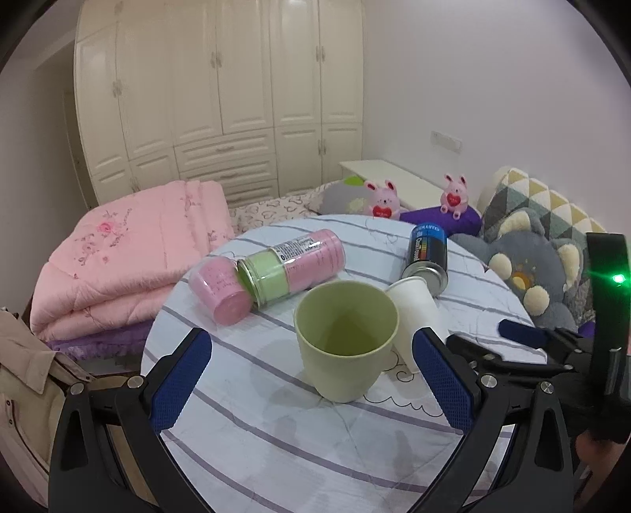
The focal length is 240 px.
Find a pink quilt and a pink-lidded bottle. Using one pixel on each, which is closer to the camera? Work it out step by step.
Pink quilt: pixel (114, 271), depth ≈ 59.9 cm
Pink-lidded bottle: pixel (275, 273), depth ≈ 28.4 cm
Compare the depths: 28.4 < 59.9
Answer: pink-lidded bottle
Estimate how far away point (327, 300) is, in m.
0.208
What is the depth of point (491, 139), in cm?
83.7
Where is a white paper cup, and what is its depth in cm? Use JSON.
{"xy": [415, 303], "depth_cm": 23.0}
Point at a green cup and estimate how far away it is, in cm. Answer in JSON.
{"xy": [347, 323], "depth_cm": 22.4}
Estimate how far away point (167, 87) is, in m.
1.178
